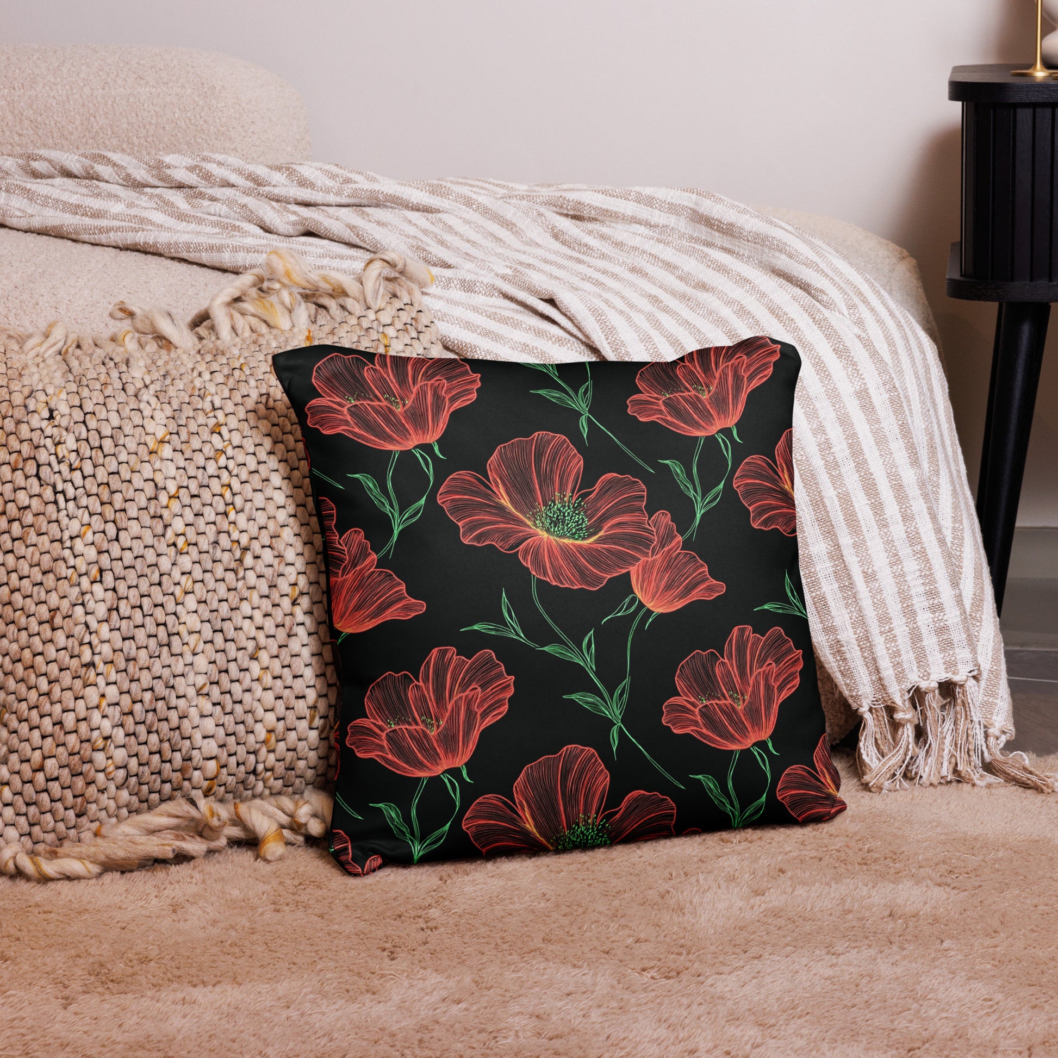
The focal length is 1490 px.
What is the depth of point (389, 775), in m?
1.176
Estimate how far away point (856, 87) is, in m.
2.227
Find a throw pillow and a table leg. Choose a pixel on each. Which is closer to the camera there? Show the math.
Throw pillow: at (561, 600), depth ≈ 118.7 cm
Table leg: at (1009, 429), depth ≈ 169.3 cm
Depths: 118.7 < 169.3
Closer to the camera: throw pillow
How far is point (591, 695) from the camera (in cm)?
118.3
